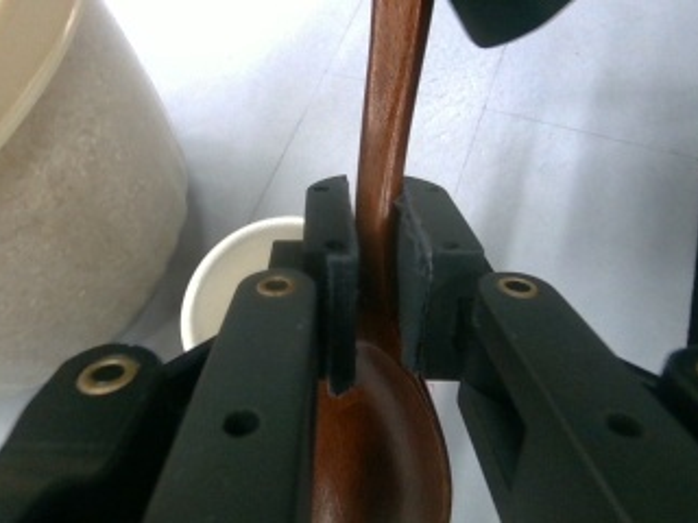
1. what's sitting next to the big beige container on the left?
a smaller round white container is next to it, partly hidden by the gripper.
2. What's the camera depth reading for the brown wooden spoon near (395, 99)?
3.5 inches.
3. Please tell me the depth of the spot at pixel (679, 266) as seen from the camera.
8.4 inches.
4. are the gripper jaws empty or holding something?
they're holding a brown wooden spoon by its handle.
5. Farther one, the spot at pixel (97, 484) or the spot at pixel (653, 229)?
The spot at pixel (653, 229).
6. Report the point-to-point distance between the spot at pixel (470, 491) and the brown wooden spoon near (395, 99).
6.2 inches.
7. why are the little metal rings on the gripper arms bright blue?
they're not blue, they're brass-coloured
